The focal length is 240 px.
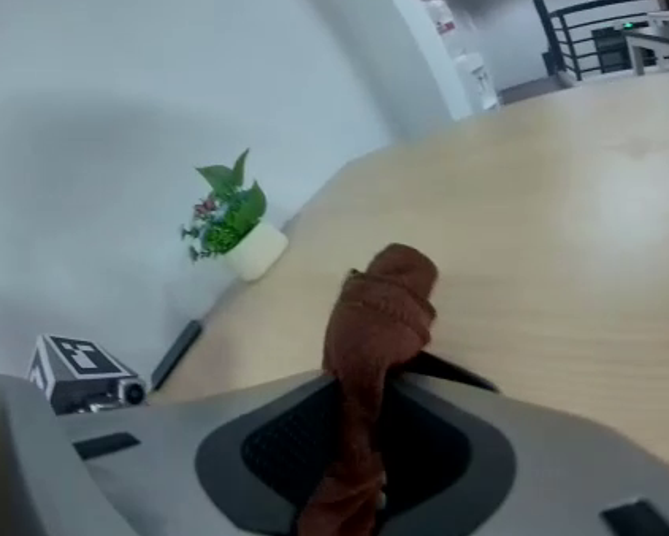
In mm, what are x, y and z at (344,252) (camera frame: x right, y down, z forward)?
(14, -21, 342)

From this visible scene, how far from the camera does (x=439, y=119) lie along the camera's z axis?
964 millimetres

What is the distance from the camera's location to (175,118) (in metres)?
0.467

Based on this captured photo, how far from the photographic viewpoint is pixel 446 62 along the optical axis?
3.138ft

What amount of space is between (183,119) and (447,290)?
2.188 ft

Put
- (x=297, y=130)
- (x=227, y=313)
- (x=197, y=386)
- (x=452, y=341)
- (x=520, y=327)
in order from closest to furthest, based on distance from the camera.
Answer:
(x=520, y=327) < (x=452, y=341) < (x=197, y=386) < (x=227, y=313) < (x=297, y=130)

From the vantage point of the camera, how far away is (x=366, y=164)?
622mm

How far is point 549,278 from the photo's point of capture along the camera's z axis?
0.441 feet

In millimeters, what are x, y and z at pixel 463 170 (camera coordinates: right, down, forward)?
(191, -145, 306)

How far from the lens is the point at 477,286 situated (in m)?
0.173

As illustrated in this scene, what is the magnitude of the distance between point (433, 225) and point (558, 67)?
16.559 feet

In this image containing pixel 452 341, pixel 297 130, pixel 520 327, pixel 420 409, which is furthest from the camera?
pixel 297 130

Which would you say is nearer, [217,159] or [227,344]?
[227,344]

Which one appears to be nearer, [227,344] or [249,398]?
[249,398]

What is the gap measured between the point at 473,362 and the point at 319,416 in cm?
11.0

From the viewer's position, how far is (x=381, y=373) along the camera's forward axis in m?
0.087

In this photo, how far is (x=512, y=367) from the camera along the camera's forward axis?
4.65 inches

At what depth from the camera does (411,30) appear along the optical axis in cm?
72.4

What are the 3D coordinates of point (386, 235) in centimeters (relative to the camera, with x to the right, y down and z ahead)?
(6.8, -4.3, 30.8)

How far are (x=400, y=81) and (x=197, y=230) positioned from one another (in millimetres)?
1103

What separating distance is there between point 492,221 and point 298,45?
95.4cm

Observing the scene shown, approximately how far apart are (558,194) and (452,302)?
160mm

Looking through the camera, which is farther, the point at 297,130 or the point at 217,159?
the point at 297,130
